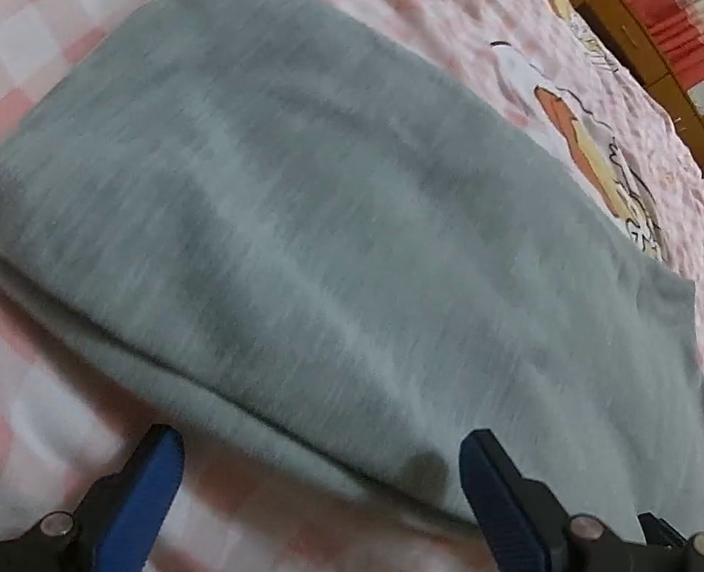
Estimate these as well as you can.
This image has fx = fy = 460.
(1) Of the two, pixel <574, 222> and pixel <68, 237>, which is closest to the camera?
Solution: Pixel <68, 237>
(2) From the viewpoint of this shot, is pixel <240, 332> under 6.5 in away?
Solution: Yes
(3) Kindly provide the distance between pixel <261, 216> and pixel <574, 222>.
Solution: 6.2 in
(4) I need to know if pixel <637, 2> is closer than 41 in to the camera.
Solution: No
(5) Estimate depth: pixel <261, 216>.
Solution: 4.8 in
(6) What is the Euclidean distance between pixel <68, 237> and pixel <340, 474>?
Solution: 3.6 in
(7) If I'm looking through this camera, how far away is pixel <597, 381>?
Solution: 7.9 in
